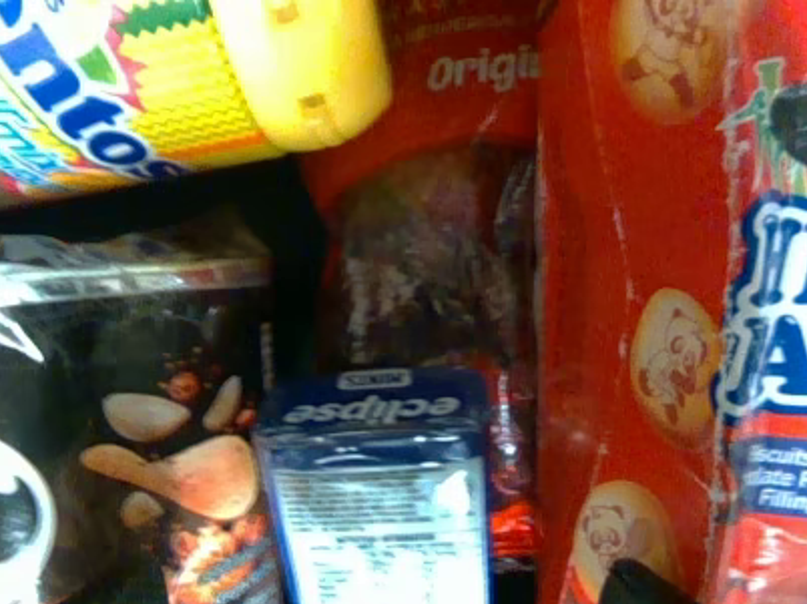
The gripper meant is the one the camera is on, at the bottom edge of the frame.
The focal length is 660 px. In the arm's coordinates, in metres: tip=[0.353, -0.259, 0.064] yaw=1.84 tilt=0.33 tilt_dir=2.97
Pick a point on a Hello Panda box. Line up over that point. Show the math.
Hello Panda box: at (777, 424)
Going straight down, the gripper lands at: (357, 541)
Offset right in the image: about 0.049 m
Offset up in the image: about 0.028 m
Image right, in the arm's axes = (cos(yaw), sin(yaw)) = (cos(1.84), sin(1.84)) = (-0.266, 0.964)
Image up, in the arm's axes = (-sin(yaw), cos(yaw)) = (-0.964, -0.266)
Move = offset right * image right + offset up * image up = 0.049 * (-0.266, 0.964) + 0.028 * (-0.964, -0.266) = (-0.040, 0.040) m
Goal = tip + move = (0.353, -0.259) + (-0.040, 0.040) = (0.313, -0.219) m
Distance to move = sqrt((-0.040)^2 + 0.040^2) = 0.057 m
Lined up to begin with (within 0.02 m)? 0.057 >= 0.02, so no
